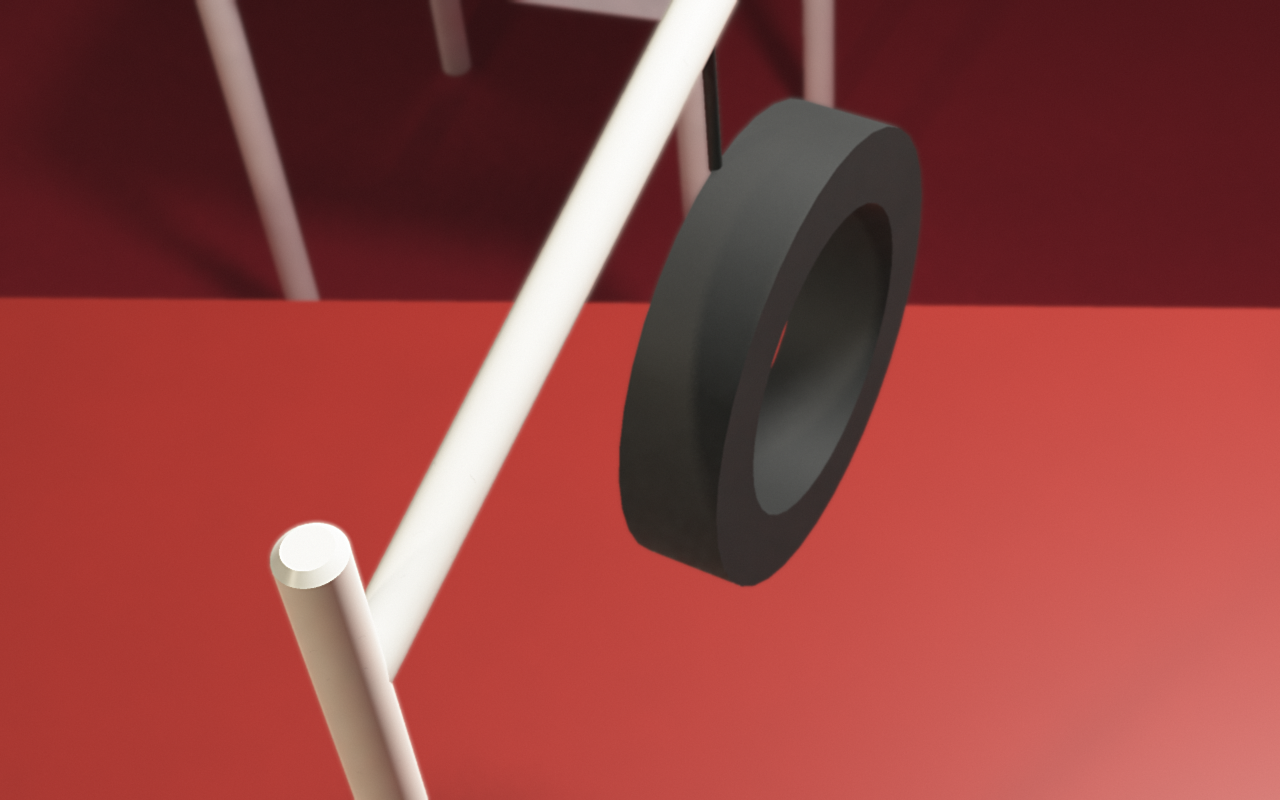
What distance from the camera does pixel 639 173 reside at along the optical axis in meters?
0.382

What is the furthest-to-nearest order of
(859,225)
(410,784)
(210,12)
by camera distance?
(210,12) → (859,225) → (410,784)

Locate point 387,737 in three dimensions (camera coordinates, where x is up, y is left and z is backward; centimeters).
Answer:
(-6.0, 4.5, -36.0)

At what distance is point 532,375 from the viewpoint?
36.9 centimetres

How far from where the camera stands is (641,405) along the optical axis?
1.401 feet

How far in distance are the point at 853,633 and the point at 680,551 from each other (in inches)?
9.95

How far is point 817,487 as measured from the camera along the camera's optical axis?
1.624 ft

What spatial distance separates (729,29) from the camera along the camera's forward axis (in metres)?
2.067

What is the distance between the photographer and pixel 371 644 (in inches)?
13.44

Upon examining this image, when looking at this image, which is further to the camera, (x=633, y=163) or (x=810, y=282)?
(x=810, y=282)

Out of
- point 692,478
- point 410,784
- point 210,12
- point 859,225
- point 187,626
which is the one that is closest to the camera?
point 410,784

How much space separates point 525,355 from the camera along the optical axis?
1.209 ft

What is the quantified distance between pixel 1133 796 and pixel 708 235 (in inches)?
12.18

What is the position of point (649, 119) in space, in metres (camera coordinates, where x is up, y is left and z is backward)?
(0.053, -0.002, -0.383)

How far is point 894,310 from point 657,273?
4.417ft

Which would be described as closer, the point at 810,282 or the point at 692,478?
the point at 692,478

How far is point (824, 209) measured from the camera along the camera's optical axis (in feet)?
1.409

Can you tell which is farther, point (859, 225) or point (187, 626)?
point (187, 626)

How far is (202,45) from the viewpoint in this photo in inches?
83.21

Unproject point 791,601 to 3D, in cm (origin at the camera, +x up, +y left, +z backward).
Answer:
(-7.0, -5.3, -70.3)

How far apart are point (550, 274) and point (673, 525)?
0.089m

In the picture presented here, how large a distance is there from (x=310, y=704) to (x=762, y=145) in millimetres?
332

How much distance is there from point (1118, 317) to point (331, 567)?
0.515 m
